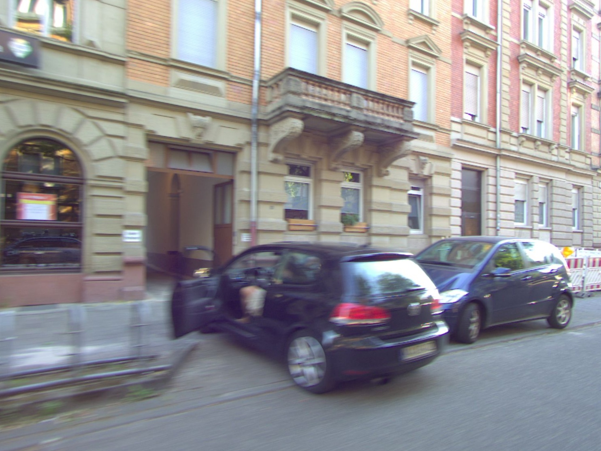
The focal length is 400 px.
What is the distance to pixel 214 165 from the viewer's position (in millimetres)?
9903

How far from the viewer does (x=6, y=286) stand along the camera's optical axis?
7135mm

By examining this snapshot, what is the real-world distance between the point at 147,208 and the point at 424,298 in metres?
15.8

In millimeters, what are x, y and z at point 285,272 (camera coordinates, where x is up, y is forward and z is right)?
(-567, 4985, -199)

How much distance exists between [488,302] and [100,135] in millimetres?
7839

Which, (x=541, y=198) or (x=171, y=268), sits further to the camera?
(x=541, y=198)

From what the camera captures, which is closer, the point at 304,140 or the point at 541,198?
the point at 304,140

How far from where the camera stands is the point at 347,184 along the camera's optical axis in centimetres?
1213

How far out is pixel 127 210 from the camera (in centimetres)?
832

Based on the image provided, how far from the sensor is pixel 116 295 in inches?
317

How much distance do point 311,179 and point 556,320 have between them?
642 cm

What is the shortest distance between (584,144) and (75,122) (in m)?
22.7

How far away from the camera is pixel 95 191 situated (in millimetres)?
7977

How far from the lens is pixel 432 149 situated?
13.8 metres

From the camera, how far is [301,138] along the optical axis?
10.6 meters

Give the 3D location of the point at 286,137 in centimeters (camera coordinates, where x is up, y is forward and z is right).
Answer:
(210, 988, -37)

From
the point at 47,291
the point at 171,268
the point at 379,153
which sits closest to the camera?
the point at 47,291

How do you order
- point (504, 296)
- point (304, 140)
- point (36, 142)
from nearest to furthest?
point (504, 296) → point (36, 142) → point (304, 140)

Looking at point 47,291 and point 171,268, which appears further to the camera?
point 171,268

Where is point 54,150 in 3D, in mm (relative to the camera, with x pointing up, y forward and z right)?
(1808, 9663, -6175)

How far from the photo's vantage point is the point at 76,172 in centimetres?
963

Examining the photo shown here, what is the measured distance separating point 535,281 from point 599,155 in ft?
62.3

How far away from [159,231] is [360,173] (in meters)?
8.53
